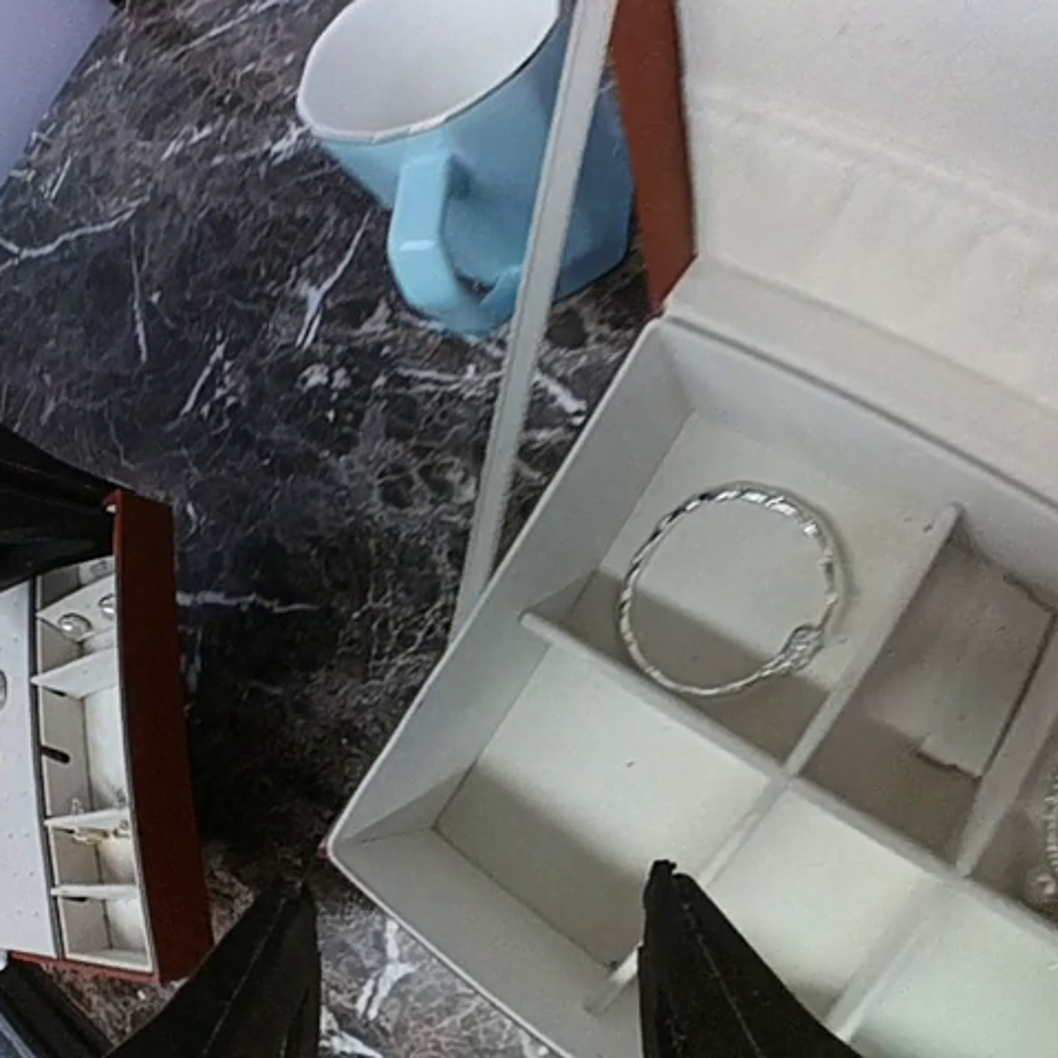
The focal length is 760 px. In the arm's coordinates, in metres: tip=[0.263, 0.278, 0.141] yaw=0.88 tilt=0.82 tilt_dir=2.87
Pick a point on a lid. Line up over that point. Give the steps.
Lid: pixel (970, 177)
Spot straight below the gripper: (657, 820)
Offset right in the image ≈ 0.090 m
Offset up in the image ≈ 0.115 m
Image right, in the arm's axes = (cos(yaw), sin(yaw)) = (cos(0.88), sin(0.88)) = (0.637, 0.771)
Image up, in the arm's axes = (-sin(yaw), cos(yaw)) = (-0.771, 0.637)
Move = offset right × image right + offset up × image up = 0.090 × (0.637, 0.771) + 0.115 × (-0.771, 0.637) = (-0.031, 0.143) m
Target = tip + move = (0.263, 0.278) + (-0.031, 0.143) = (0.232, 0.421) m
Length of the move = √((-0.031)² + 0.143²) = 0.146 m
Lined up before moving (within 0.02 m)? 0.146 ≥ 0.02, so no
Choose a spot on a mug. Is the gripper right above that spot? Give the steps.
Mug: pixel (426, 98)
Spot straight below the gripper: (657, 820)
Offset right in the image ≈ -0.027 m
Offset up in the image ≈ 0.185 m
Image right, in the arm's axes = (cos(yaw), sin(yaw)) = (cos(0.88), sin(0.88)) = (0.637, 0.771)
Image up, in the arm's axes = (-sin(yaw), cos(yaw)) = (-0.771, 0.637)
Move = offset right × image right + offset up × image up = -0.027 × (0.637, 0.771) + 0.185 × (-0.771, 0.637) = (-0.160, 0.097) m
Target = tip + move = (0.263, 0.278) + (-0.160, 0.097) = (0.103, 0.375) m
Length of the move = √((-0.160)² + 0.097²) = 0.187 m
Lined up (within 0.02 m)? 0.187 ≥ 0.02, so no
